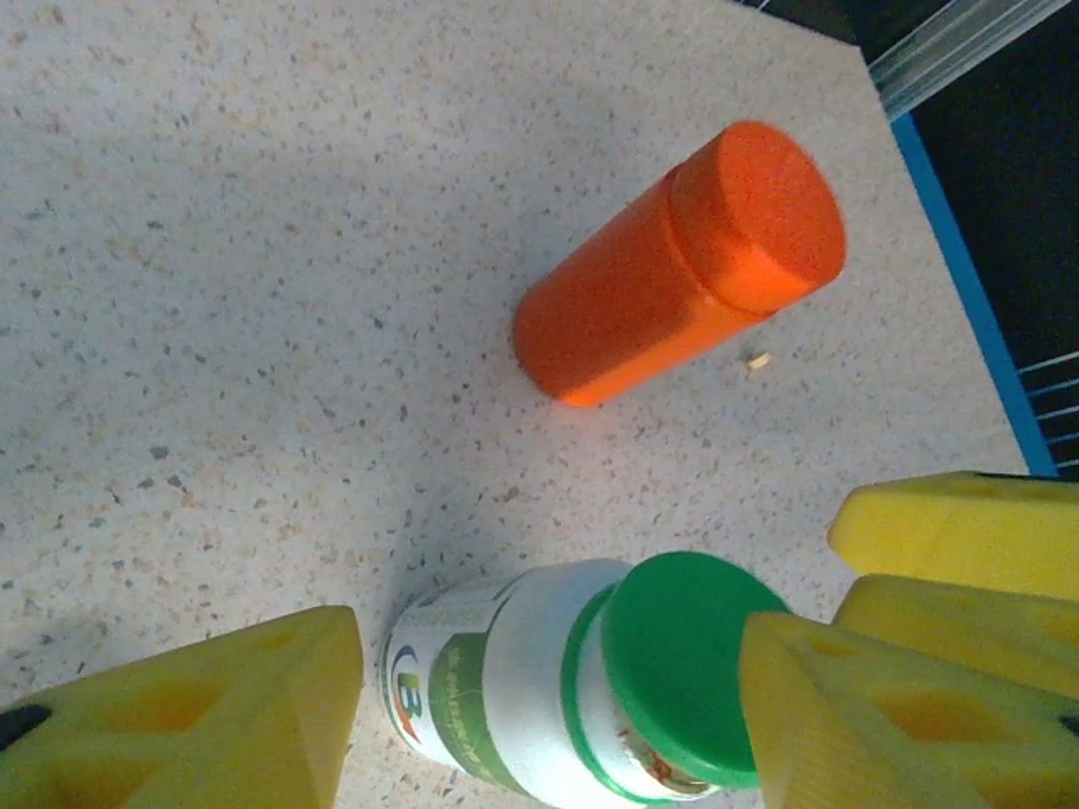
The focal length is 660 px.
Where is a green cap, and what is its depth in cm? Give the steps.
Position in the image: (676, 616)
Edges: (668, 762), (706, 555)
Size in pixels = sqrt((706 - 668)^2 + (762 - 555)^2) = 210 px
Real size: about 3.7 cm
Depth = focal length * real size / size in pixels = 660 * 3.7 / 210 = 11.6 cm
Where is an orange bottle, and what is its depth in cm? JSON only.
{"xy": [735, 235], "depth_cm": 16.4}
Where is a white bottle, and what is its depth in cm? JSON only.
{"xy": [575, 683], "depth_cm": 11.6}
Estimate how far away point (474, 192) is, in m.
0.263
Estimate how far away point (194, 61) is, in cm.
21.8
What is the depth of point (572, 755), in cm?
11.7
